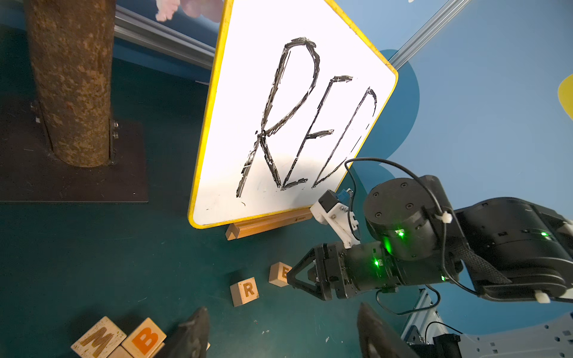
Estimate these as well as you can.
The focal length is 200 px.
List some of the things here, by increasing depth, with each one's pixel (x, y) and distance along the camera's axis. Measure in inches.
- rusty metal pole: [70, 42]; 6.1 in
- wooden letter block: [102, 339]; 7.6 in
- wooden letter block: [144, 341]; 8.2 in
- whiteboard with yellow frame: [297, 90]; 9.5 in
- wooden letter block: [243, 292]; 11.5 in
- wooden whiteboard stand: [242, 229]; 12.1 in
- wooden letter block: [278, 271]; 13.8 in

